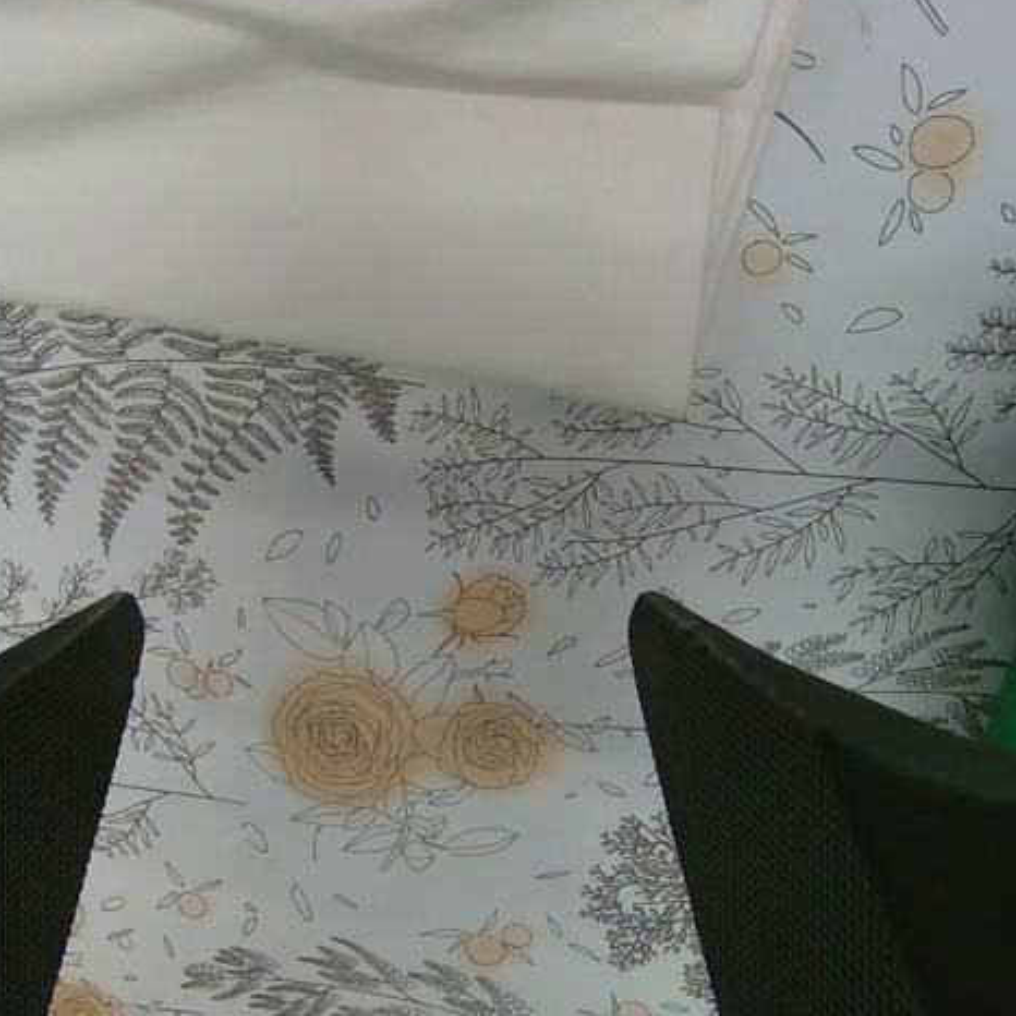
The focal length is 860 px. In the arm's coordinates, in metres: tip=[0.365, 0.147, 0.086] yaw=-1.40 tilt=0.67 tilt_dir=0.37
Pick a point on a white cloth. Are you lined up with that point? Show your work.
White cloth: at (164, 144)
Spot straight below the gripper: (429, 518)
Offset right in the picture ≈ -0.064 m
Offset up in the picture ≈ 0.091 m
Picture right, in the arm's axes = (cos(yaw), sin(yaw)) = (cos(-1.40), sin(-1.40)) = (0.170, -0.985)
Picture up, in the arm's axes = (-sin(yaw), cos(yaw)) = (0.985, 0.170)
Move = offset right * picture right + offset up * picture up = -0.064 * (0.170, -0.985) + 0.091 * (0.985, 0.170) = (0.079, 0.079) m
New position = tip + move = (0.365, 0.147) + (0.079, 0.079) = (0.444, 0.226) m
Distance to move = sqrt(0.079^2 + 0.079^2) = 0.112 m
Lined up (within 0.02 m)? 0.112 >= 0.02, so no
